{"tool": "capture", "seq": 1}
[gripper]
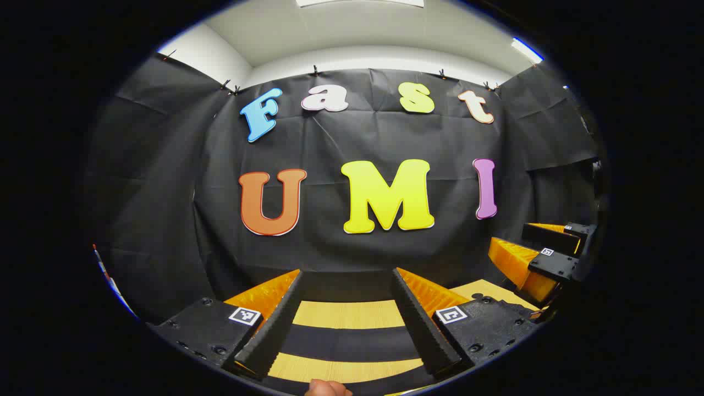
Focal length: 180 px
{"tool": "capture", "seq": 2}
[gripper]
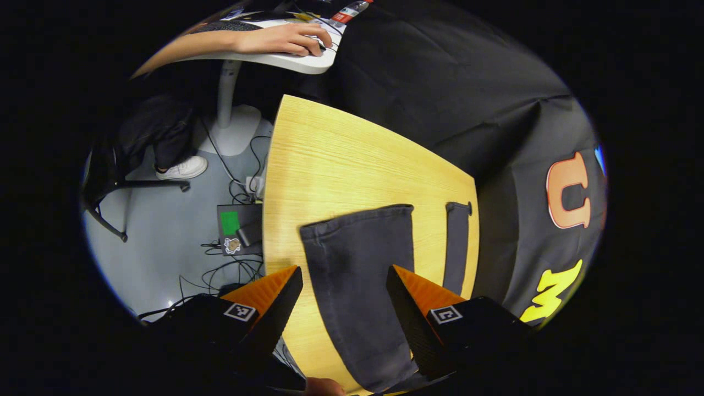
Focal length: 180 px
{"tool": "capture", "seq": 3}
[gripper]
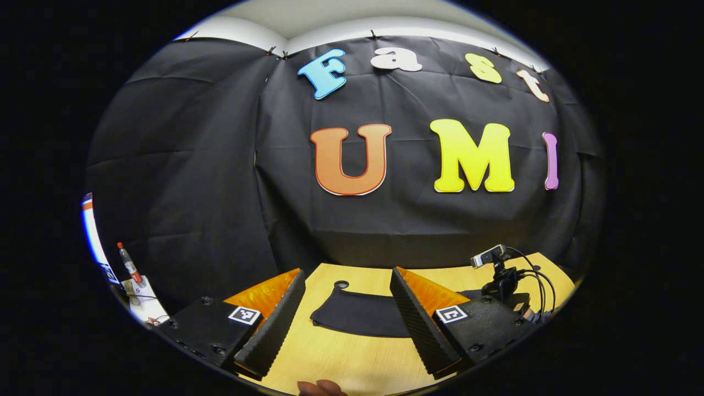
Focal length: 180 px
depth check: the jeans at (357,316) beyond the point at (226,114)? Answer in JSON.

{"value": false}

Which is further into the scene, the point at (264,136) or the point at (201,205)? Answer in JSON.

{"value": "point at (264,136)"}

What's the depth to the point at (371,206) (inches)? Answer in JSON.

{"value_in": 23.7}

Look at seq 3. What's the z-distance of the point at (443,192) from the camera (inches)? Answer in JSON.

{"value_in": 20.9}

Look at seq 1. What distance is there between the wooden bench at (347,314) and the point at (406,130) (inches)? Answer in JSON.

{"value_in": 32.1}

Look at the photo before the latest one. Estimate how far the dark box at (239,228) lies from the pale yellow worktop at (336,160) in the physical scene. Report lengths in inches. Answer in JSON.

{"value_in": 14.0}

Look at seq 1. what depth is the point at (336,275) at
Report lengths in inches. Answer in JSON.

{"value_in": 23.5}

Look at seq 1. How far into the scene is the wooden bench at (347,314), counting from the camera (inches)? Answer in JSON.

{"value_in": 19.6}

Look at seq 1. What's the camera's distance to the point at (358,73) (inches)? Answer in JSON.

{"value_in": 25.1}

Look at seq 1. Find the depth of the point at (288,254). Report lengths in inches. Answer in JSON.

{"value_in": 23.7}

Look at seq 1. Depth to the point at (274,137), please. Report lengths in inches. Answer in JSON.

{"value_in": 24.7}

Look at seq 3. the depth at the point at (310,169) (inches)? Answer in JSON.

{"value_in": 25.7}

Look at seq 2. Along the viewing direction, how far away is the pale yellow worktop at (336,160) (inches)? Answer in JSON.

{"value_in": 8.7}

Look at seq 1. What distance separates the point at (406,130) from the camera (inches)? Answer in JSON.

{"value_in": 24.6}

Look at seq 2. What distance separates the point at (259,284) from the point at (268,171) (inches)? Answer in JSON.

{"value_in": 4.8}

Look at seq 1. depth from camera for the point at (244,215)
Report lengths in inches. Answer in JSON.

{"value_in": 23.8}

